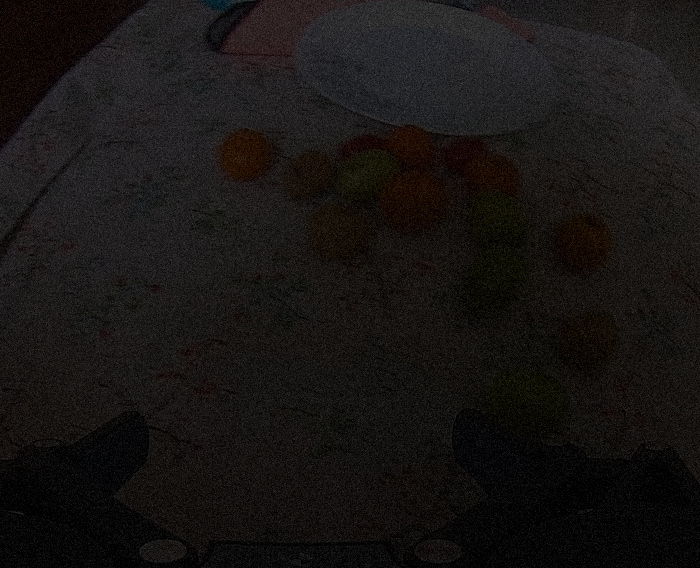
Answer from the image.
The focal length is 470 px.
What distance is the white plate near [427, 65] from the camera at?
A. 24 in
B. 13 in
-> B
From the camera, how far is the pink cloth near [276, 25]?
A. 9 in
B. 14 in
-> B
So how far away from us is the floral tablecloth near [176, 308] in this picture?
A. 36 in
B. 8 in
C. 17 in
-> B
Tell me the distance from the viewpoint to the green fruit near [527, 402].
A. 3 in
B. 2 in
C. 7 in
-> C
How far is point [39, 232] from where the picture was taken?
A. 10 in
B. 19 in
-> A
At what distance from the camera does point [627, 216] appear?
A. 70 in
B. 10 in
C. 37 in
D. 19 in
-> B
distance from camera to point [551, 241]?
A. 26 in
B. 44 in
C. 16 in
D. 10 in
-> D
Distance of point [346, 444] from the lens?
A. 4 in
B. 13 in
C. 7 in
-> C
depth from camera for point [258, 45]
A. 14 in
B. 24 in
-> A
